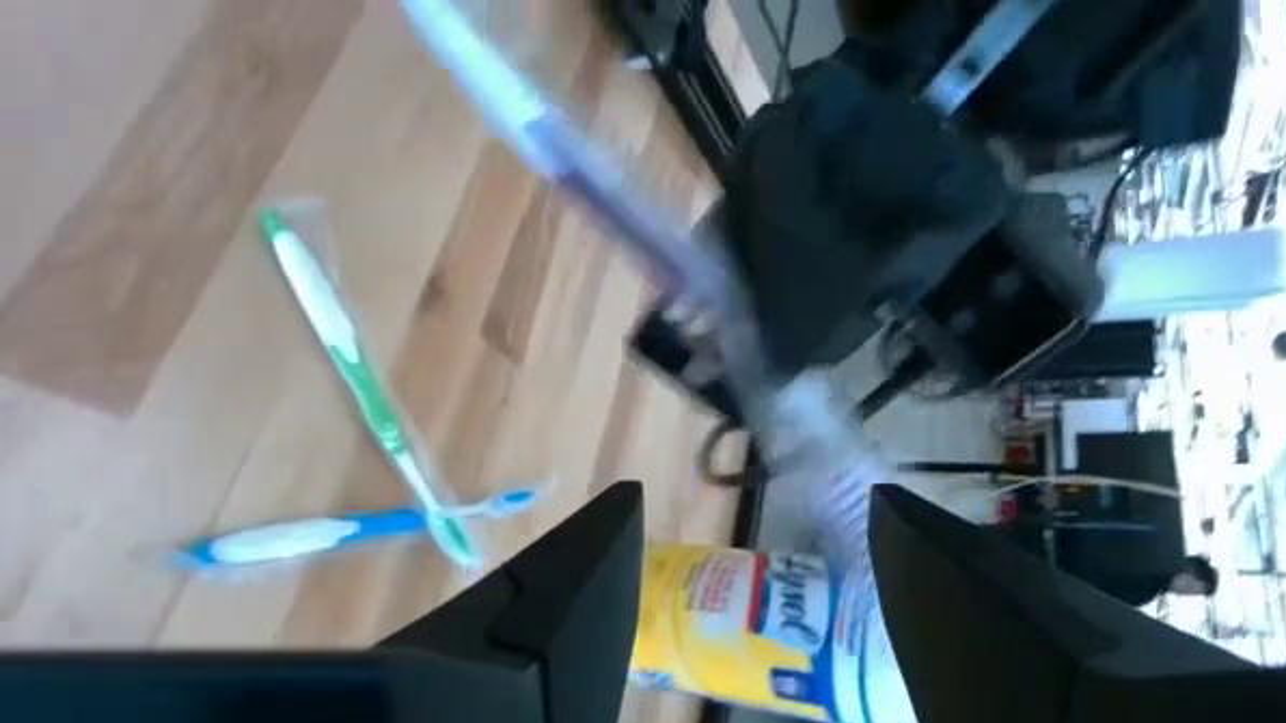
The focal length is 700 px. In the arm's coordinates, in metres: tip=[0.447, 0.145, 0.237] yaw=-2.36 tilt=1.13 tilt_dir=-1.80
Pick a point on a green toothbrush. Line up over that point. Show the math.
Green toothbrush: pixel (309, 281)
Where the gripper would land: (59, 497)
Gap right in the image ≈ 0.072 m
Gap up in the image ≈ 0.091 m
Image right, in the arm's axes = (cos(yaw), sin(yaw)) = (cos(-2.36), sin(-2.36)) = (-0.710, -0.704)
Image up, in the arm's axes = (-sin(yaw), cos(yaw)) = (0.704, -0.710)
Move = gap right × image right + gap up × image up = 0.072 × (-0.710, -0.704) + 0.091 × (0.704, -0.710) = (0.013, -0.115) m
Target = tip + move = (0.447, 0.145) + (0.013, -0.115) = (0.460, 0.030) m
Distance to move = √(0.013² + (-0.115)²) = 0.116 m
Lined up already (within 0.02 m)? 0.116 ≥ 0.02, so no
